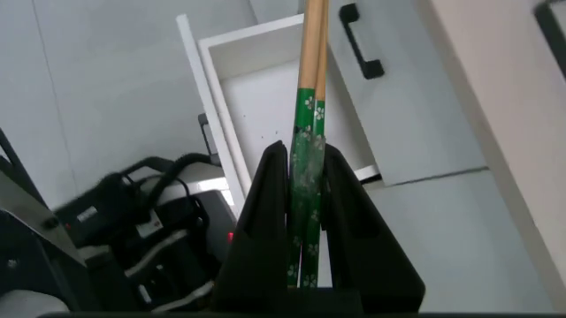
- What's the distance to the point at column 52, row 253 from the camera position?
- The point at column 52, row 253 appears at a camera distance of 0.236 meters.
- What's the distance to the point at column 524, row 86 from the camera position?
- The point at column 524, row 86 appears at a camera distance of 0.222 meters.
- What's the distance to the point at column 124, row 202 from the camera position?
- The point at column 124, row 202 appears at a camera distance of 0.651 meters.
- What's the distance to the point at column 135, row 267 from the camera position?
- The point at column 135, row 267 appears at a camera distance of 0.680 meters.
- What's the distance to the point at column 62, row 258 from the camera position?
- The point at column 62, row 258 appears at a camera distance of 0.243 meters.
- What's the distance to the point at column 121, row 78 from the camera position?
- The point at column 121, row 78 appears at a camera distance of 0.994 meters.
